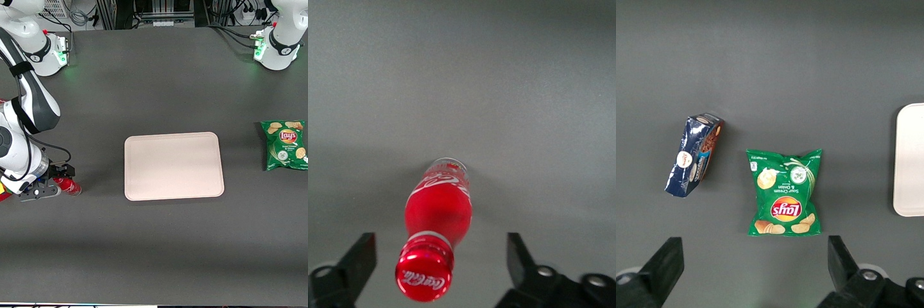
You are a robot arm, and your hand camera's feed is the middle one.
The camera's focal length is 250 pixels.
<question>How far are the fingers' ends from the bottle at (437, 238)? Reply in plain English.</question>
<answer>The bottle at (437, 238) sits 0.026 meters from the gripper's fingertips.</answer>
